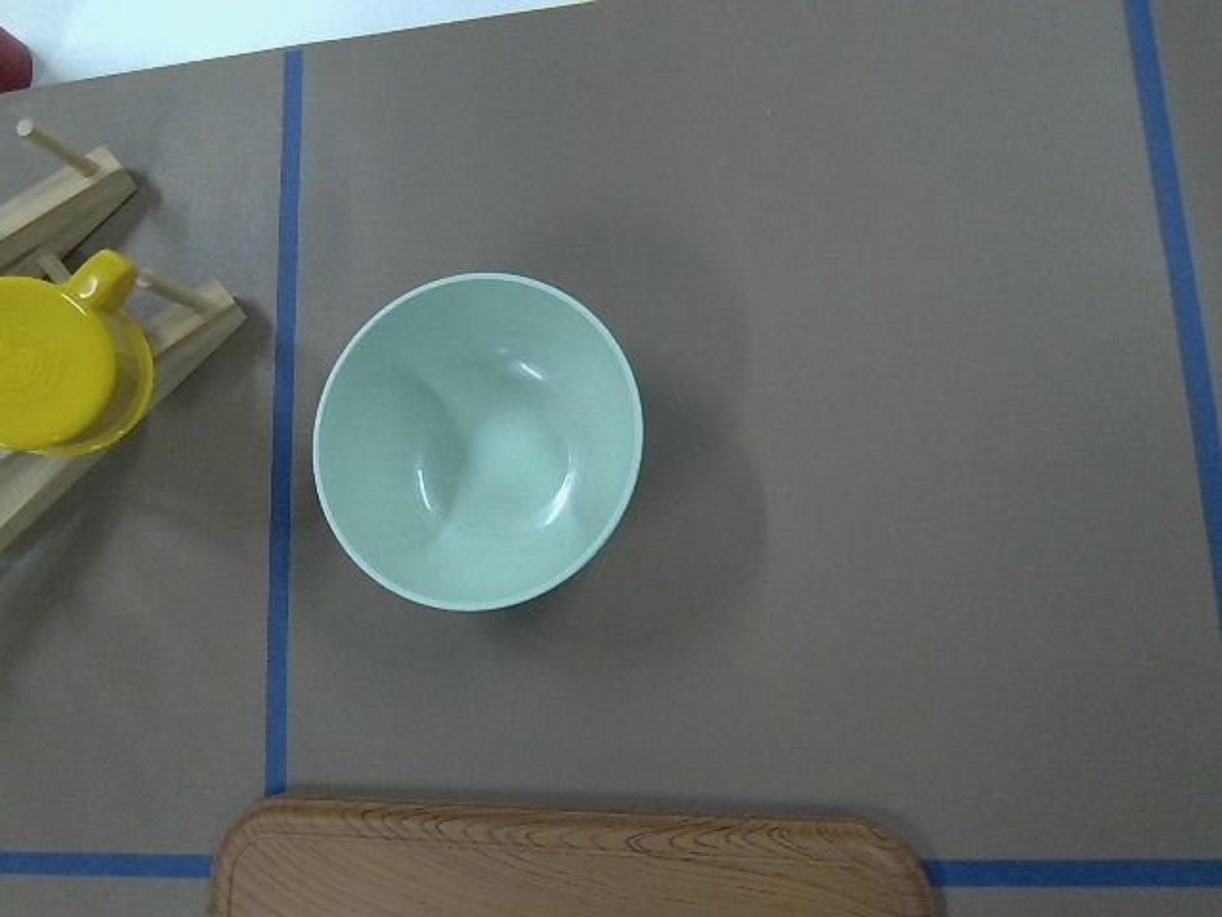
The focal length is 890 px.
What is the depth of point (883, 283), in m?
0.39
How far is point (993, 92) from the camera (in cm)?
39.3
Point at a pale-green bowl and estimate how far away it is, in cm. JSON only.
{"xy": [482, 430], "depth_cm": 40.1}
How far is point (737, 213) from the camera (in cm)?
40.4
